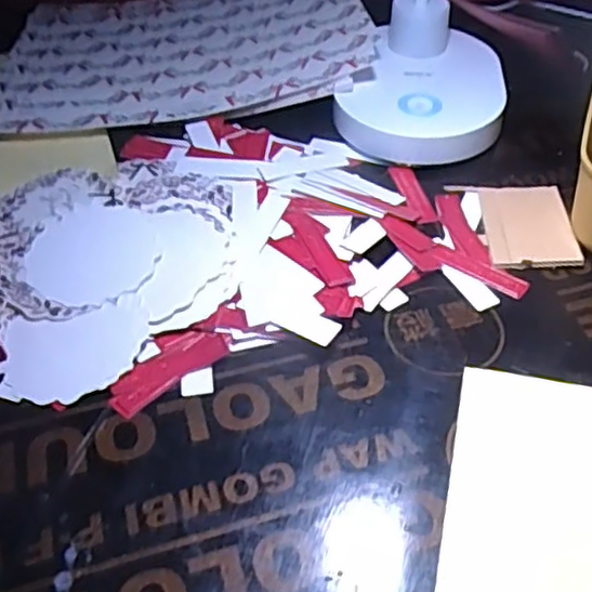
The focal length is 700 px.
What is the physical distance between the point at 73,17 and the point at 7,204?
0.280m

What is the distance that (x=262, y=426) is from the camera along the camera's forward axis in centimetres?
32.8

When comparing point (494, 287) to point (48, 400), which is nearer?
point (48, 400)

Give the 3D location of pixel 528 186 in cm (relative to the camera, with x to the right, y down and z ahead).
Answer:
(15.1, -7.1, 45.1)

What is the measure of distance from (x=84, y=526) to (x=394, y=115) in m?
0.325

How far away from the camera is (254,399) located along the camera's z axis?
340 mm

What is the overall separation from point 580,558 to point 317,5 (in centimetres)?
46.7

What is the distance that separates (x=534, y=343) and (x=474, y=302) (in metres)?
0.041

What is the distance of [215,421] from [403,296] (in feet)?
0.412

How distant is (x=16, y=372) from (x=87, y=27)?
0.375m

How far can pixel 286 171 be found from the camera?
1.519 ft

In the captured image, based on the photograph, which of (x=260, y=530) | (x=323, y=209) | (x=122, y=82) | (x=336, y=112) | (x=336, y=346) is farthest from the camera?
(x=122, y=82)

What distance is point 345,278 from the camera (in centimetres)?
38.7

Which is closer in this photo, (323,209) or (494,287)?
(494,287)

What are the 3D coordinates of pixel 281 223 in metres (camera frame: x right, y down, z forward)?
(-0.008, -0.042, 0.423)

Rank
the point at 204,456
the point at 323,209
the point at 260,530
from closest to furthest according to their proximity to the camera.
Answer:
1. the point at 260,530
2. the point at 204,456
3. the point at 323,209

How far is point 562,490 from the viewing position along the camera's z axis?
0.301 metres

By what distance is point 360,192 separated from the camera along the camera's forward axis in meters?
0.447

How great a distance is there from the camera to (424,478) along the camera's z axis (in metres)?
0.303

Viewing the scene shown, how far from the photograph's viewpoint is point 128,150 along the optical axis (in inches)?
19.57

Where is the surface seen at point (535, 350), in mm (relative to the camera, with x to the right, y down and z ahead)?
(123, 28, 353)

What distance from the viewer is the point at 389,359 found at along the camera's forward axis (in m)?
0.354
